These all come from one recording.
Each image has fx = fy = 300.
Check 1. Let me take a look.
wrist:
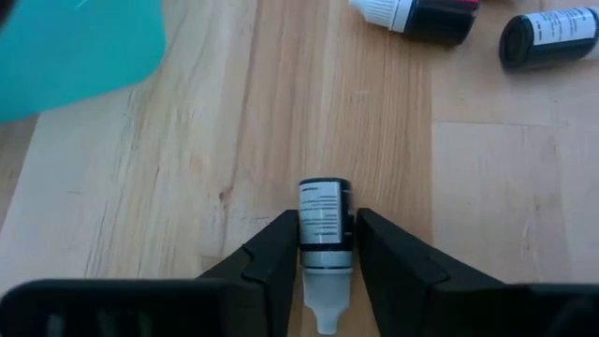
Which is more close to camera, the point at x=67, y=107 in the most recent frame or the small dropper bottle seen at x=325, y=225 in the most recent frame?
small dropper bottle seen at x=325, y=225 in the most recent frame
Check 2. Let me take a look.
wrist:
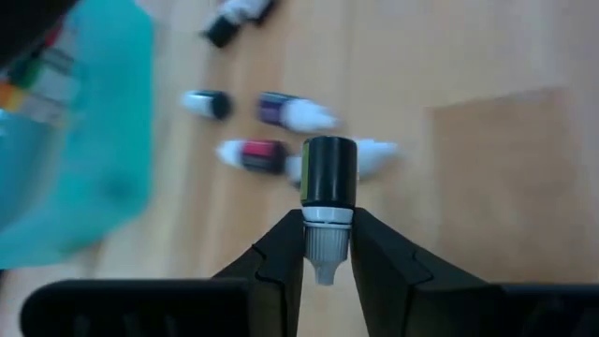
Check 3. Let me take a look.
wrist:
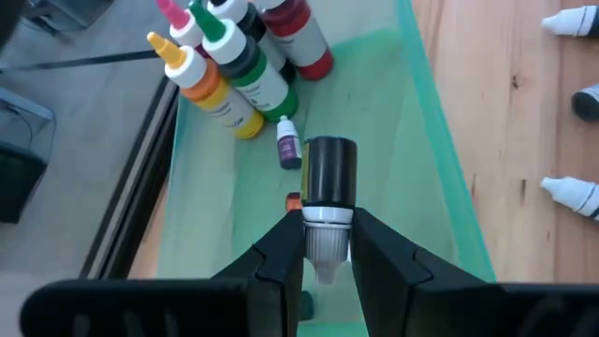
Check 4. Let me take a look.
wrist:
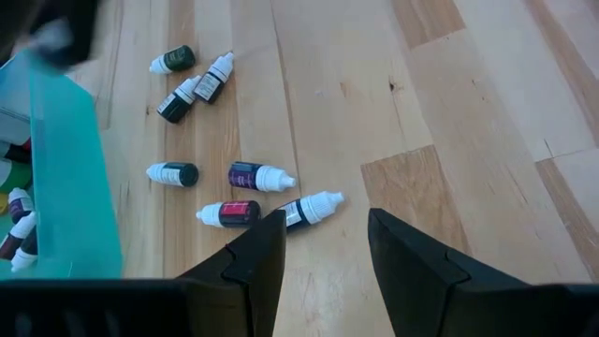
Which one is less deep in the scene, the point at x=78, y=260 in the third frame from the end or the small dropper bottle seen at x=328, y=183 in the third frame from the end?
small dropper bottle seen at x=328, y=183 in the third frame from the end
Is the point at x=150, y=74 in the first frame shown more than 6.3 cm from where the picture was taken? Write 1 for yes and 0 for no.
1
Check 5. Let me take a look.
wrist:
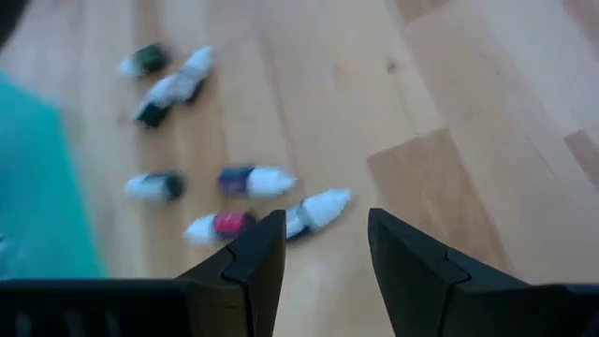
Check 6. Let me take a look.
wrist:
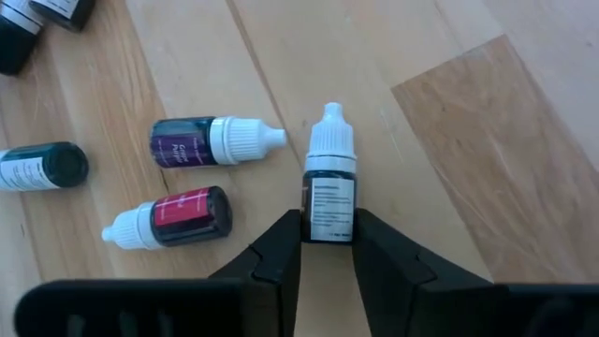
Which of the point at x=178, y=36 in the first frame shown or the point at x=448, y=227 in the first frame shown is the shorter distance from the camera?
point at x=448, y=227 in the first frame shown
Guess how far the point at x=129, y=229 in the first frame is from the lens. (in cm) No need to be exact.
12
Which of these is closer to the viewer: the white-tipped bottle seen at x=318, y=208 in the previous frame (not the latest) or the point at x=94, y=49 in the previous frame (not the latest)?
white-tipped bottle seen at x=318, y=208 in the previous frame (not the latest)
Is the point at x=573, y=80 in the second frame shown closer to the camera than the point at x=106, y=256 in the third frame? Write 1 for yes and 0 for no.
1
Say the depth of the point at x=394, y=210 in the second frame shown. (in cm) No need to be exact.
13
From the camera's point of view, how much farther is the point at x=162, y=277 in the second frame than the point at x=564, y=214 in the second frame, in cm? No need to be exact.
10
